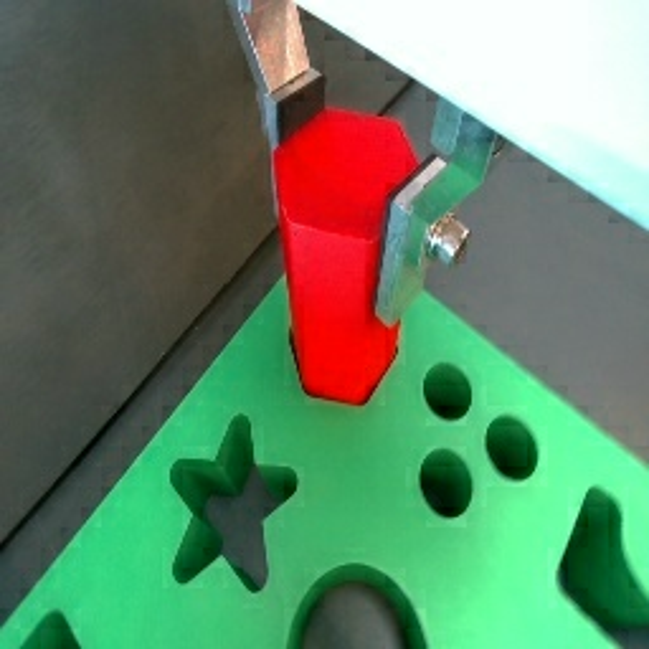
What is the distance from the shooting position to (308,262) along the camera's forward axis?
12.8cm

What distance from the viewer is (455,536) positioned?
161 millimetres

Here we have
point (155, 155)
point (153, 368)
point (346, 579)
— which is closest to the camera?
point (346, 579)

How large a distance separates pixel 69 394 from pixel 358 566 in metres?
0.176

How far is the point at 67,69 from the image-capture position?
0.668 ft

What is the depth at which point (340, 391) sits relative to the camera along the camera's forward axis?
7.04 inches

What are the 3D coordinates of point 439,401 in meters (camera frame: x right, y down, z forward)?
(0.066, 0.030, 0.211)

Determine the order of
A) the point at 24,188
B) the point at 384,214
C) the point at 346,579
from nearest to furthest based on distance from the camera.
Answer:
the point at 384,214 → the point at 346,579 → the point at 24,188

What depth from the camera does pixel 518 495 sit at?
0.545ft

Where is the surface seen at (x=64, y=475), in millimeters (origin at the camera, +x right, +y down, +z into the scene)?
(-149, 66, 232)

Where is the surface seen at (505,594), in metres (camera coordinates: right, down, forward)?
(0.073, 0.077, 0.152)

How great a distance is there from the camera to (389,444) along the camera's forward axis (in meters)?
0.178

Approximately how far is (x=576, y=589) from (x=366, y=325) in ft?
0.497

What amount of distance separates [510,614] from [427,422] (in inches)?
2.49

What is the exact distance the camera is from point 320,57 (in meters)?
0.318

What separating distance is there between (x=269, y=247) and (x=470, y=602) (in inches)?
8.19

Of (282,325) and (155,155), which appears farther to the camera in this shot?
(155,155)

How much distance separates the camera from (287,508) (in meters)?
0.169

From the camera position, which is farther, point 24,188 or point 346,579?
point 24,188

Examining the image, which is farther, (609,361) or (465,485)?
(609,361)

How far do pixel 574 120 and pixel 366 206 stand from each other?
6.2cm

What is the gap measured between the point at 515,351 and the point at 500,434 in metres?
0.071

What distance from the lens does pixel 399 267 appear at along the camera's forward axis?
0.383 ft
